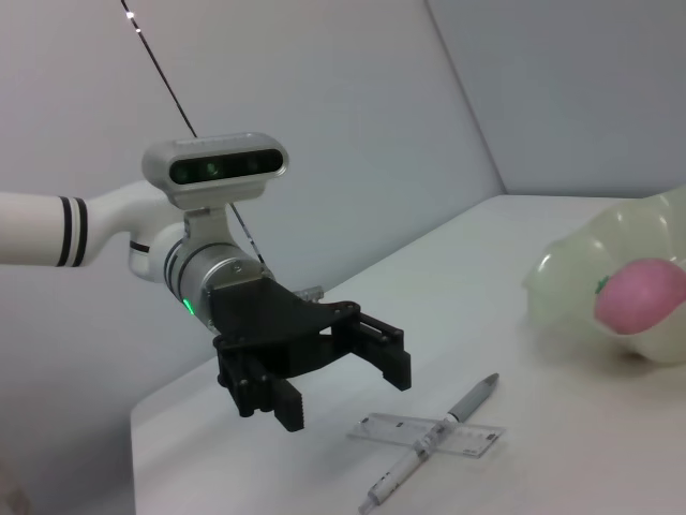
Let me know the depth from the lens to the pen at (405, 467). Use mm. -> roughly 444 millimeters
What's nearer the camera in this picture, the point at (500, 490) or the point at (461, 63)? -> the point at (500, 490)
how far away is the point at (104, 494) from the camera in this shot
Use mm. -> roughly 860 millimeters
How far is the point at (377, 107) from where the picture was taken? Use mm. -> roughly 914 millimeters
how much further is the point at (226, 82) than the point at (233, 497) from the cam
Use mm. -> roughly 330 millimeters
